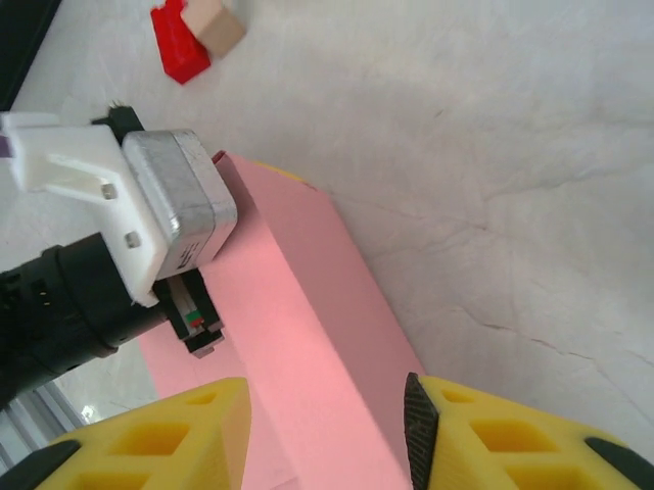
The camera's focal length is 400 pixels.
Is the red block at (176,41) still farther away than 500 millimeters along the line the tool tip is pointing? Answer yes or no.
no
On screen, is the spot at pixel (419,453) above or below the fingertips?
below
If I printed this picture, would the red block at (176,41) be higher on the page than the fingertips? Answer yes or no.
yes
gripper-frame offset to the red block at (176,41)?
0.117 meters to the left, then 0.079 meters up, then 0.281 meters forward
